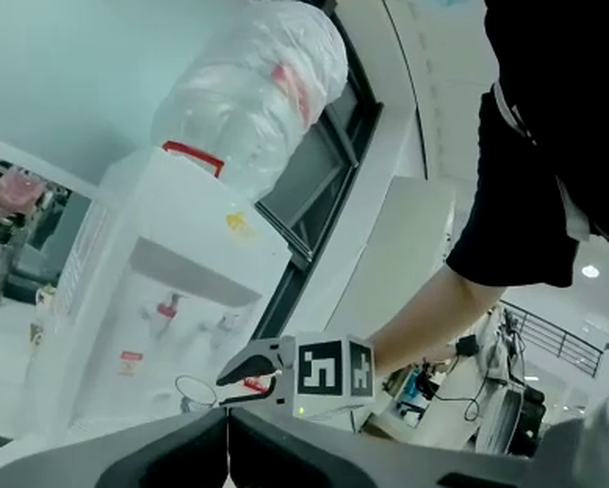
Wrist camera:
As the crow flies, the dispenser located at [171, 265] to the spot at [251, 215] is 15.1 cm.
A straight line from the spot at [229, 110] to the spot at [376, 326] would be 143.6 cm long.
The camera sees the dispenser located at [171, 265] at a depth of 28.6 cm.
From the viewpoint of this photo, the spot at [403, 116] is 208.0 cm away.
